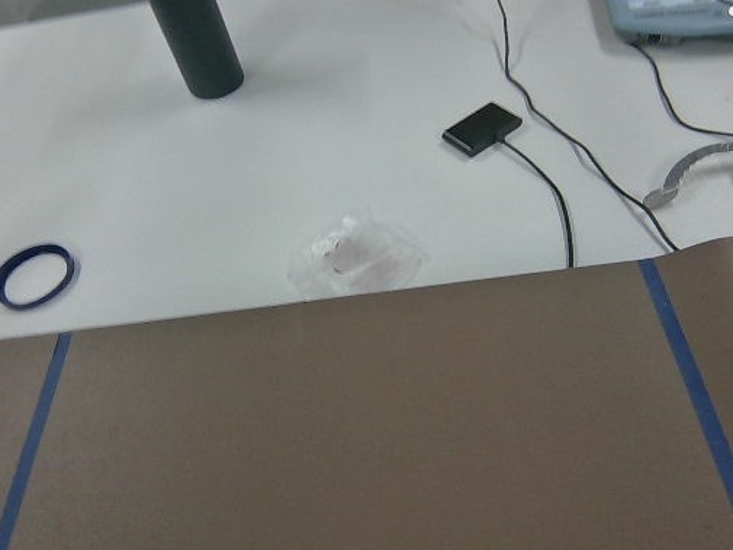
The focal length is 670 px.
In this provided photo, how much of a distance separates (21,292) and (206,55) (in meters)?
0.308

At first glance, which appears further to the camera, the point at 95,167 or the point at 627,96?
the point at 95,167

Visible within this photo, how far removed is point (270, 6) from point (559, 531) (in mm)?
781

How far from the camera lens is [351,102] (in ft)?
2.329

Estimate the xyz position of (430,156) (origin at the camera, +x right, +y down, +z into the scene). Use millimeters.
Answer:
(60, -113, 631)

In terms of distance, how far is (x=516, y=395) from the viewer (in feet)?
1.357

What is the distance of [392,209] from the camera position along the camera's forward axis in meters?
0.585

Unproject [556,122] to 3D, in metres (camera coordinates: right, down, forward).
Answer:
(0.178, -0.142, 0.620)

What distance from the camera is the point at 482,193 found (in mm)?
579

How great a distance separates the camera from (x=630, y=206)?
532 mm

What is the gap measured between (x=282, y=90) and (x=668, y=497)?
573 mm

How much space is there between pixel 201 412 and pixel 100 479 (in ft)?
0.236

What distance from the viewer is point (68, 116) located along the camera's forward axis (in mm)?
806

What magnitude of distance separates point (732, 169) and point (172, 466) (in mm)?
486

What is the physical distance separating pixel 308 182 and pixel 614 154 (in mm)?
277

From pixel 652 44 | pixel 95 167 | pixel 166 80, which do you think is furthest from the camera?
pixel 166 80

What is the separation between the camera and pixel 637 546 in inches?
13.40

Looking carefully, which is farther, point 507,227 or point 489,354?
point 507,227

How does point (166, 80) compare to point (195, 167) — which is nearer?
point (195, 167)

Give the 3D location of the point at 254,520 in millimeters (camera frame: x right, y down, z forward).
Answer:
(-64, 141, 396)

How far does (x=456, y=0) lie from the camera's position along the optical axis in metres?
0.812

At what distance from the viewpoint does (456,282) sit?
514 mm

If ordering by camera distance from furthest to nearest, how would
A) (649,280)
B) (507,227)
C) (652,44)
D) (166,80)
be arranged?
(166,80)
(652,44)
(507,227)
(649,280)
